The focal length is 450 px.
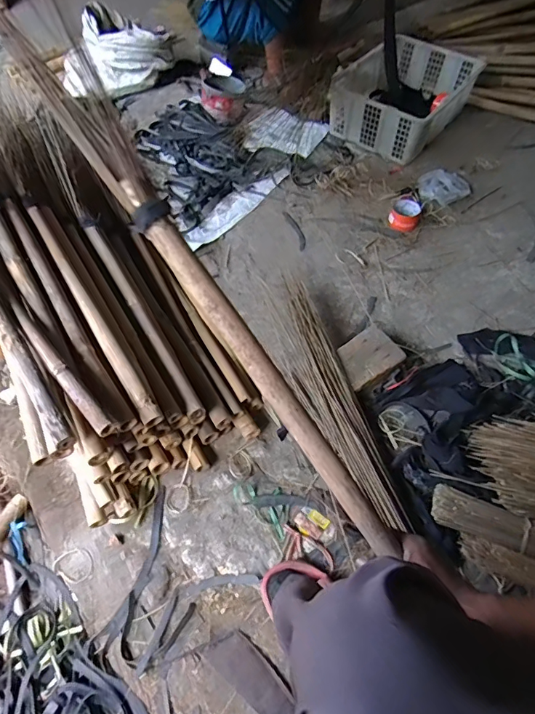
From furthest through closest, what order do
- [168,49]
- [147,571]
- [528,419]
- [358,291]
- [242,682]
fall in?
[168,49], [358,291], [528,419], [147,571], [242,682]

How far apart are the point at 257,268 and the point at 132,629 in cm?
80.7

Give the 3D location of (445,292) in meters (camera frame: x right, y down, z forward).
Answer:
(0.431, -0.156, 1.081)

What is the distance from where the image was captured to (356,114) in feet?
4.285

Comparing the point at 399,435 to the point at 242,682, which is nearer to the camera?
the point at 242,682

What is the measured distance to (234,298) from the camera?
3.533ft

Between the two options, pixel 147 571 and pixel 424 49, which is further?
pixel 424 49

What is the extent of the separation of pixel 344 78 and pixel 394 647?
4.758 ft

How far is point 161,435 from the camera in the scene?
0.780 meters

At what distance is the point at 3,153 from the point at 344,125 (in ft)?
3.049

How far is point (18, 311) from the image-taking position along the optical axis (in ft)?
2.431

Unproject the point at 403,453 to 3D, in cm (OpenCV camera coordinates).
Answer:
(25.7, 18.2, 84.2)

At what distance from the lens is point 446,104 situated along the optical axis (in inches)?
50.25

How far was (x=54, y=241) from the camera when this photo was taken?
0.884 meters

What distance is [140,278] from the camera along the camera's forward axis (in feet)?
3.211

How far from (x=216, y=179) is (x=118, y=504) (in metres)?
0.943

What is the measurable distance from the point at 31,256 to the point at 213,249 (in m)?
0.453

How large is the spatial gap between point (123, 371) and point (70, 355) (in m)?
0.093

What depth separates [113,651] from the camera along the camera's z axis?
707 mm

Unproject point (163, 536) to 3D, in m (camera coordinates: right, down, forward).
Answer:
(-0.181, 0.311, 0.772)

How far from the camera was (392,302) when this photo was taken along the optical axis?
106.8 centimetres

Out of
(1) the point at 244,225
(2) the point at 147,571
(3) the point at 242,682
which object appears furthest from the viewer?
(1) the point at 244,225

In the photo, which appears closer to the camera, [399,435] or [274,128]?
[399,435]
